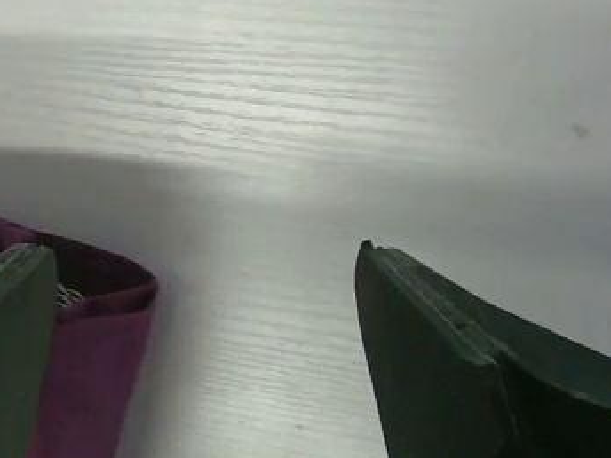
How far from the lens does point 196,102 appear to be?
211 millimetres

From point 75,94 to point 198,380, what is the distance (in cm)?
10.2

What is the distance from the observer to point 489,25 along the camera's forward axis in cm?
19.2

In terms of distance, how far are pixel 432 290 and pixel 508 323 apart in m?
0.02

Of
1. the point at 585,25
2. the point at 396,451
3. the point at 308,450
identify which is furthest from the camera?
the point at 308,450

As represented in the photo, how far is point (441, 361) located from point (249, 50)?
132 mm

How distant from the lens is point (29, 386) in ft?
0.41

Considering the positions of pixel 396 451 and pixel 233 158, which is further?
pixel 233 158

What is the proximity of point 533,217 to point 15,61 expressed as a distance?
16.9cm

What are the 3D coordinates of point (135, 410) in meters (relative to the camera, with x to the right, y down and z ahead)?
(-0.058, 0.062, 0.236)

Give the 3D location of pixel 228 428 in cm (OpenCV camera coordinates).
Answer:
(-2.5, 6.4, 22.9)

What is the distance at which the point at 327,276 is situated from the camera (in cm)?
21.4

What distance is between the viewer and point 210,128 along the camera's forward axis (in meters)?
0.21

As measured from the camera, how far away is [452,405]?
96 millimetres

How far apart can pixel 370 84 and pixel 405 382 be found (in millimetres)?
107

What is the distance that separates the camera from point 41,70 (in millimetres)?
219

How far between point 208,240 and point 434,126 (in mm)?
76

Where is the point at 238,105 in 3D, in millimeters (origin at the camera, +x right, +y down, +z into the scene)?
(-20, -37, 209)

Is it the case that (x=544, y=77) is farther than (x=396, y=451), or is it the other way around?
(x=544, y=77)

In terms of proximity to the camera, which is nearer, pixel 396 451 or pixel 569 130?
pixel 396 451

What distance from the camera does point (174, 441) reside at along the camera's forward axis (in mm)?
234

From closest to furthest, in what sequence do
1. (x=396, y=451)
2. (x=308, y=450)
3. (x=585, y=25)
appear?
(x=396, y=451), (x=585, y=25), (x=308, y=450)

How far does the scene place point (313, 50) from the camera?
0.20m
